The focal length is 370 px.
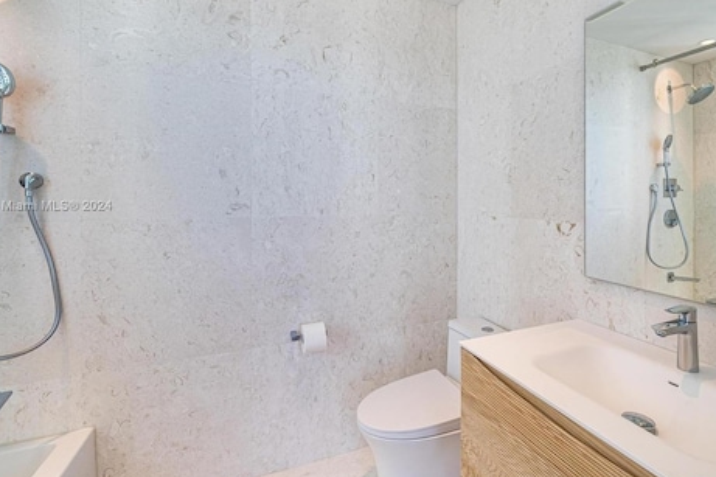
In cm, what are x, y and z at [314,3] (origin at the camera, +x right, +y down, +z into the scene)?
(-20, -116, 175)

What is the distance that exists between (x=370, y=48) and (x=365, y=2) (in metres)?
0.24

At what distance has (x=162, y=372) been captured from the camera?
177 cm

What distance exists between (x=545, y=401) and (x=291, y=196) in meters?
1.38

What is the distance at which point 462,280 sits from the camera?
2.05 m

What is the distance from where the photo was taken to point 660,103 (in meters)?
0.97

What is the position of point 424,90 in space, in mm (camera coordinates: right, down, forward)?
(385, -827, 1939)

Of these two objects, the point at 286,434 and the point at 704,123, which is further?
the point at 286,434

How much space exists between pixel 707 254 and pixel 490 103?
113 centimetres

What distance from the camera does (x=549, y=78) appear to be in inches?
52.5

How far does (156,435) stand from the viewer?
179 centimetres

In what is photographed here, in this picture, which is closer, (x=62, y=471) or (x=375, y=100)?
(x=62, y=471)

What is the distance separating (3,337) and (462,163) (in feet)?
6.78

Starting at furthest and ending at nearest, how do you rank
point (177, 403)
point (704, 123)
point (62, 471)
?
1. point (177, 403)
2. point (62, 471)
3. point (704, 123)

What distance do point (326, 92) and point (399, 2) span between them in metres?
0.66

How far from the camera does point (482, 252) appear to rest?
1855 millimetres

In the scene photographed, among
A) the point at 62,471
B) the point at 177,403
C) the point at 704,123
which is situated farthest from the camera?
the point at 177,403

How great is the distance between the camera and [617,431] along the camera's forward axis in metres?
0.67

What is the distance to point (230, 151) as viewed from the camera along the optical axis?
5.67ft

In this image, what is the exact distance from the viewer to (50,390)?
168 centimetres

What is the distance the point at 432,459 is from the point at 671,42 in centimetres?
168

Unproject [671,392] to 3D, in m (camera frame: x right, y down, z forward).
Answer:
(0.80, 0.39, 0.86)
